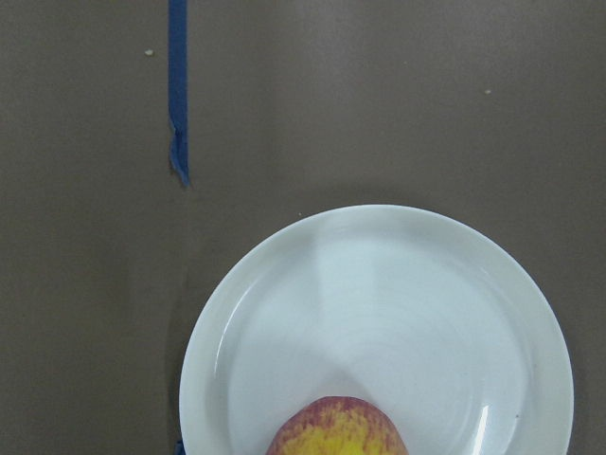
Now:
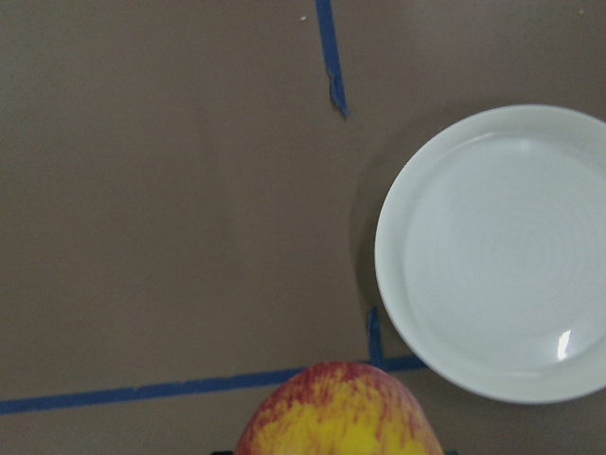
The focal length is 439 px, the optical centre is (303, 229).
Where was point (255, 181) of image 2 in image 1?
[55, 249]
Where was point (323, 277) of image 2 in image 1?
[125, 387]
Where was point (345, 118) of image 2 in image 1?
[183, 186]
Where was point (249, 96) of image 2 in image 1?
[65, 138]
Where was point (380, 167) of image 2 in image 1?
[219, 255]
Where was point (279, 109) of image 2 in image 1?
[101, 161]
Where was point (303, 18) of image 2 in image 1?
[149, 52]
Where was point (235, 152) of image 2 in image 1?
[35, 207]
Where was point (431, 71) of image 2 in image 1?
[300, 145]
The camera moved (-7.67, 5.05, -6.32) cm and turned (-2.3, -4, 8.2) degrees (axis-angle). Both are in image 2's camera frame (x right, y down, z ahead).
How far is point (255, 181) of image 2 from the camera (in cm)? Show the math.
Match in image 1: (55, 249)
Lens distortion: small
With the camera's turn undone = (55, 249) rotated by (2.3, 4, -8.2) degrees = (98, 263)
Disparity in x = 98 − 255 = -157 px
Pixels from centre = 98 − 303 = -205 px
Depth = (focal length × move right − pixels from centre × move ahead) / disparity = (439 × (-7.67) − (-205) × (-6.32)) / (-157) = (-3367.13 − 1295.6) / (-157) = -4662.73 / (-157) = 29.7 cm
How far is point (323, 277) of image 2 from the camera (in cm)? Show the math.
Match in image 1: (125, 387)
Lens distortion: small
With the camera's turn undone = (125, 387) rotated by (2.3, 4, -8.2) degrees = (184, 385)
Disparity in x = 184 − 323 = -139 px
Pixels from centre = 184 − 303 = -119 px
Depth = (focal length × move right − pixels from centre × move ahead) / disparity = (439 × (-7.67) − (-119) × (-6.32)) / (-139) = (-3367.13 − 752.08) / (-139) = -4119.21 / (-139) = 29.6 cm
